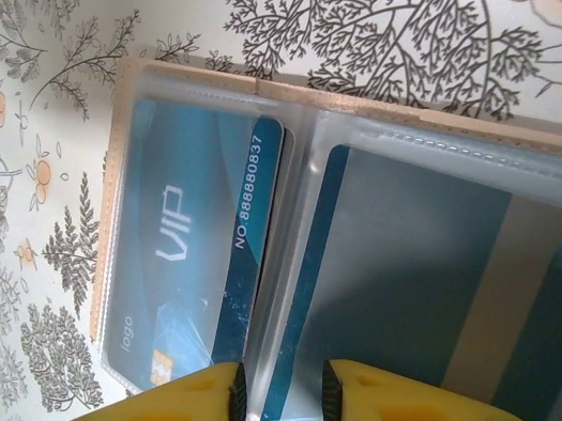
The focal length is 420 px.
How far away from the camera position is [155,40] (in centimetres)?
13.7

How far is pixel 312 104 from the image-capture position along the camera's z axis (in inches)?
3.91

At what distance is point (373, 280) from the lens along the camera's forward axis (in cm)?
8.7

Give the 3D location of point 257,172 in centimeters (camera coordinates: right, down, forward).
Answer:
(-0.6, -0.9, 10.0)

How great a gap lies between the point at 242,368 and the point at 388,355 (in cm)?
3.1

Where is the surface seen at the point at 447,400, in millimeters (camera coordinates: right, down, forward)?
(28, 32, 69)

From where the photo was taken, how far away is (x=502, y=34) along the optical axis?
0.077 meters

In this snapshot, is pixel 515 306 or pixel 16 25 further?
pixel 16 25

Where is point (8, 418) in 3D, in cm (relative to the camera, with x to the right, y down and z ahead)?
(-15.4, 11.7, 23.0)

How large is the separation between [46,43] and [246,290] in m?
0.153

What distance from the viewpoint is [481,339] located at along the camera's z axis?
7.6 centimetres

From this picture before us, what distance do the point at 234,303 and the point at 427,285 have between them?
47mm

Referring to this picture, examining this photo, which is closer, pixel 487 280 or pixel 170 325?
pixel 487 280

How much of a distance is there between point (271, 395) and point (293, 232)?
1.65 inches

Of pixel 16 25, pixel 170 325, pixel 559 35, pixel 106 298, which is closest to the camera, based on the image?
pixel 559 35

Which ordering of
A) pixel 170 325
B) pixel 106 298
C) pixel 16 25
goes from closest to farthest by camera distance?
pixel 170 325, pixel 106 298, pixel 16 25

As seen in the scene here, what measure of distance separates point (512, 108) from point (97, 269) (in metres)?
0.150

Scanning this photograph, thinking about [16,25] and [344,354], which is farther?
[16,25]

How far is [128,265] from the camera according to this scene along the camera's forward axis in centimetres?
13.5

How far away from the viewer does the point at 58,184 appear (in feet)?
0.592

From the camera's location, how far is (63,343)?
0.607ft

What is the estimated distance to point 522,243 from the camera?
7.2 cm

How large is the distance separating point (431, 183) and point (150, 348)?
3.81 inches
